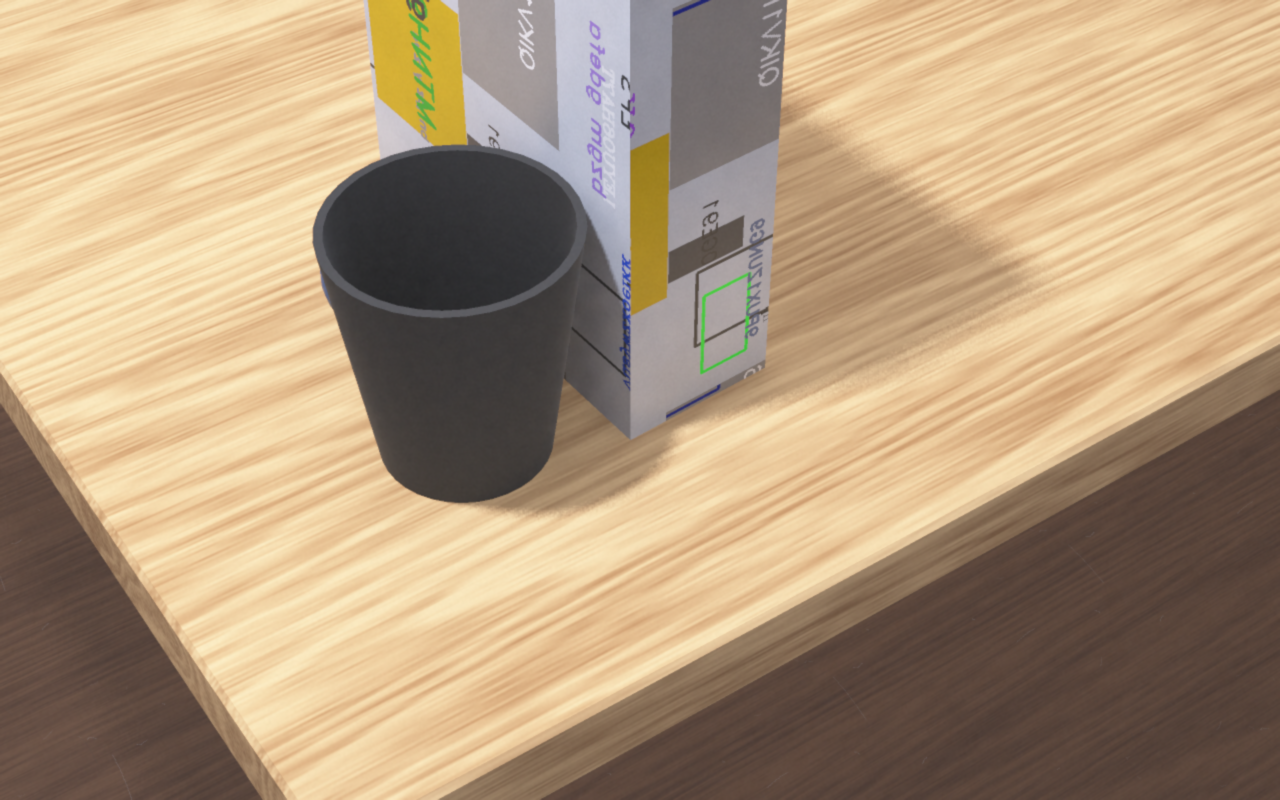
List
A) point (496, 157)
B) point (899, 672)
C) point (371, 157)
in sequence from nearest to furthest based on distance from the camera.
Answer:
1. point (496, 157)
2. point (371, 157)
3. point (899, 672)

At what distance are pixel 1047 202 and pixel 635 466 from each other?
205 millimetres

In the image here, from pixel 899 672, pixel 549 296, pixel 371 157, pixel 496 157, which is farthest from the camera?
pixel 899 672

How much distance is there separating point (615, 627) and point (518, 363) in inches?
3.31

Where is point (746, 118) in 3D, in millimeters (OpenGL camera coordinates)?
(32, 84, -610)

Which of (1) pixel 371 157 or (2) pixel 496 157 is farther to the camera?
(1) pixel 371 157

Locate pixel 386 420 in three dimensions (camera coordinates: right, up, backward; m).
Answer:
(-0.078, -0.006, -0.626)

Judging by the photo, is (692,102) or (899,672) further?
(899,672)

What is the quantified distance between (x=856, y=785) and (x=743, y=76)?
1.096 metres

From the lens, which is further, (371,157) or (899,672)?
(899,672)

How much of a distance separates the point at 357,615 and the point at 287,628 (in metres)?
0.021

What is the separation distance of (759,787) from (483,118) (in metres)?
1.044

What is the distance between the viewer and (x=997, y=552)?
1.788 meters

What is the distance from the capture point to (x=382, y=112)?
714 mm

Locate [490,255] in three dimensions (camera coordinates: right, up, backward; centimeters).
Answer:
(-4.8, 4.6, -65.4)

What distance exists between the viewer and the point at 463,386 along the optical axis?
1.974ft

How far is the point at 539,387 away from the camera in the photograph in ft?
2.034

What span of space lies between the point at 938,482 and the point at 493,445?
14.3cm

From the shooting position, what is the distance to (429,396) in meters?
0.605

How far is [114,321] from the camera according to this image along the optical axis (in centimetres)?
70.9

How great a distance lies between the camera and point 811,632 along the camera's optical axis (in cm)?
63.5

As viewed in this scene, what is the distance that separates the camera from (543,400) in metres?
0.628

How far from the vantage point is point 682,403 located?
26.51 inches
